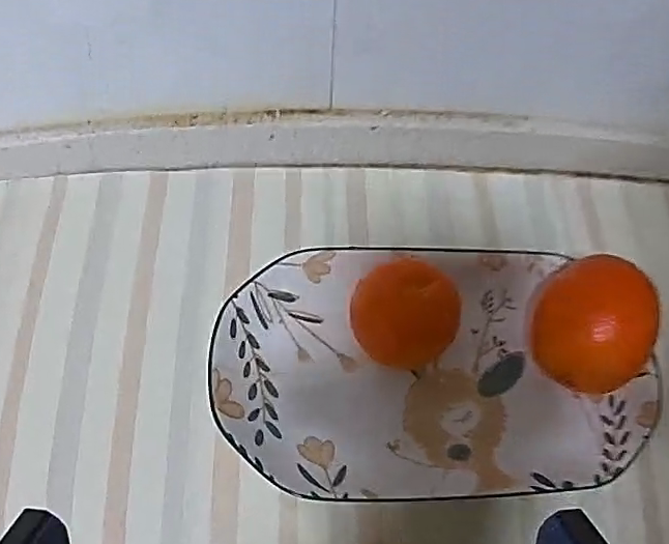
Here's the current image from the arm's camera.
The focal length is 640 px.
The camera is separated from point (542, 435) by 35.5 cm.
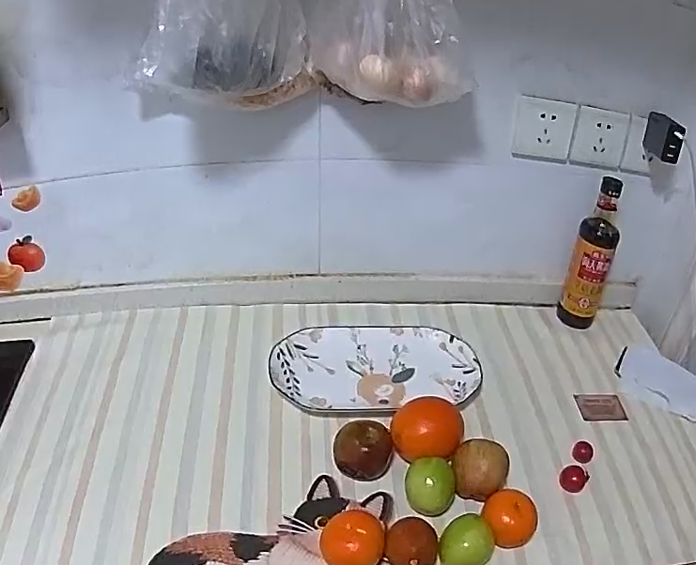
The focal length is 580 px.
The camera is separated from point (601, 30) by 67.1 cm.
